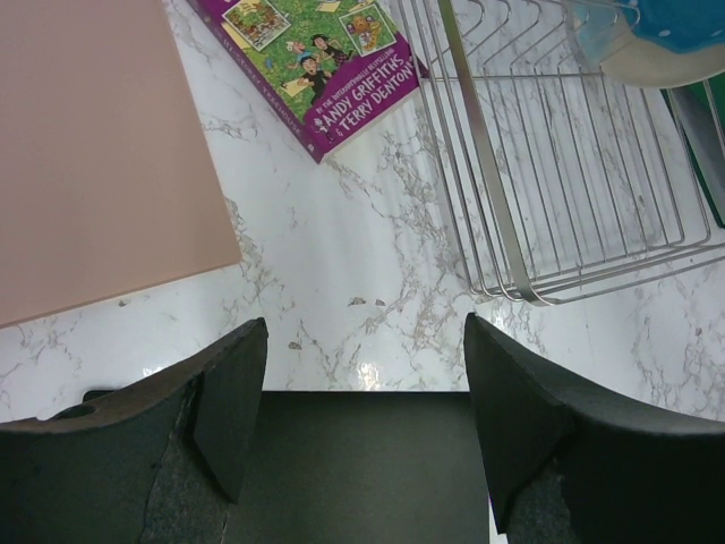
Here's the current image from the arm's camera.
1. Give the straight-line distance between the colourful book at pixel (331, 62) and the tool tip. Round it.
About 29cm straight-line.
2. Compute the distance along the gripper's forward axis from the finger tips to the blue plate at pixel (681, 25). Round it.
The blue plate at pixel (681, 25): 34cm.
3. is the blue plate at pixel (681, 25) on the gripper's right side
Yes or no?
yes
